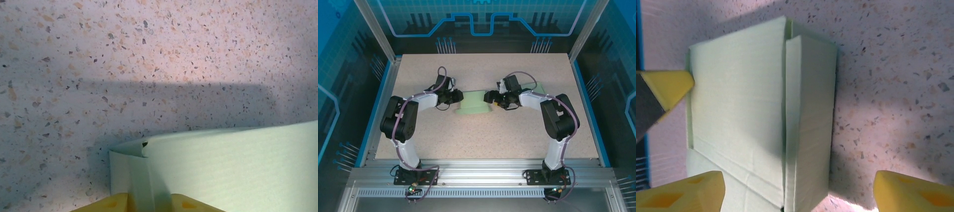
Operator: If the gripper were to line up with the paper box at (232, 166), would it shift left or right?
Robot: Hmm, right.
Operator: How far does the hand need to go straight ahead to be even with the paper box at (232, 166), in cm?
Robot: The paper box at (232, 166) is 2.3 cm ahead.
